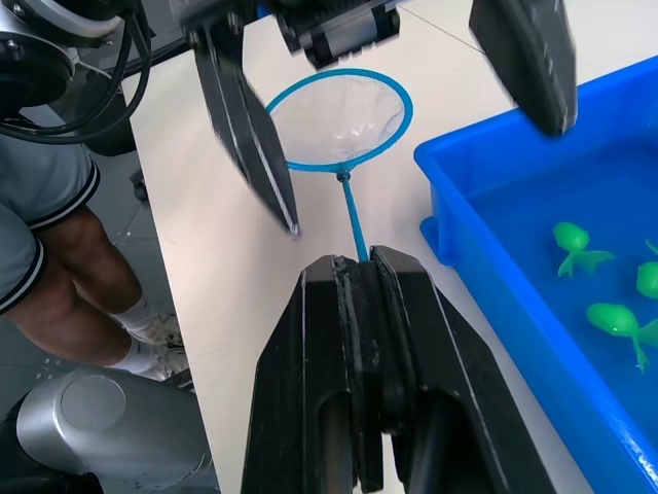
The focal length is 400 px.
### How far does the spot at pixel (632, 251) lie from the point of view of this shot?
It's 25.7 cm away.

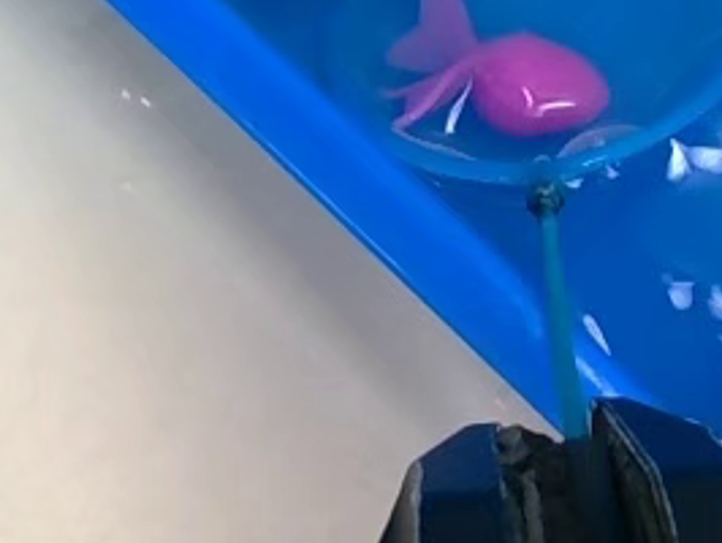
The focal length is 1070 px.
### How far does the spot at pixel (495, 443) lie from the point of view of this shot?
It's 8.1 cm away.

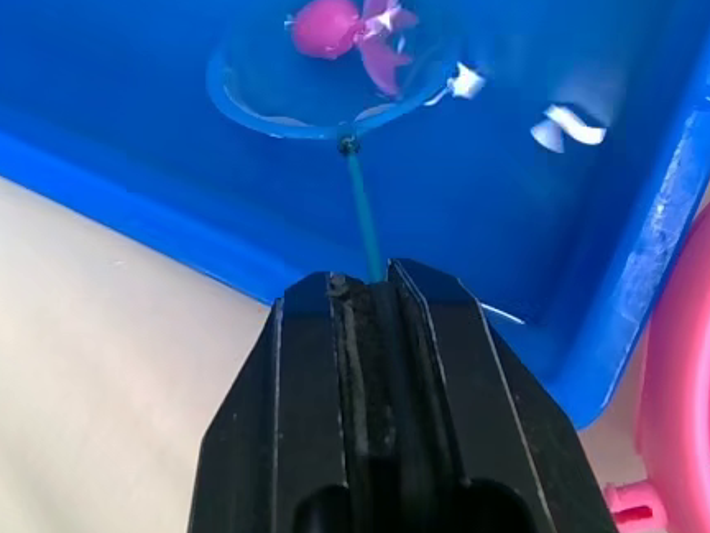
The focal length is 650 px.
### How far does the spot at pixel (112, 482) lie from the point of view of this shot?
It's 23.7 cm away.

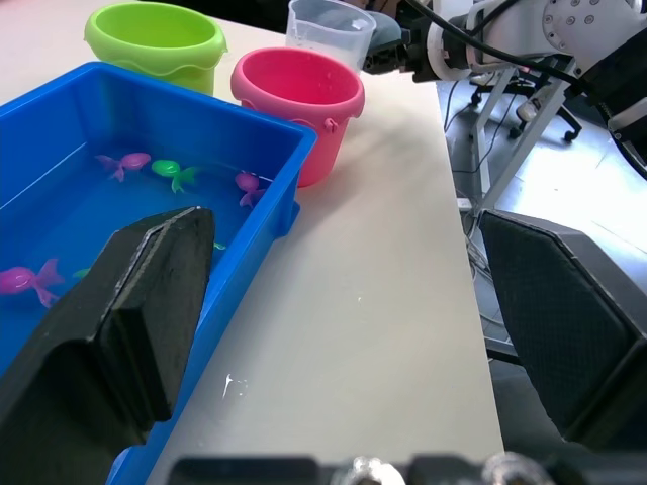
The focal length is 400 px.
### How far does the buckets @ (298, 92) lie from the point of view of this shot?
It's 40.8 cm away.

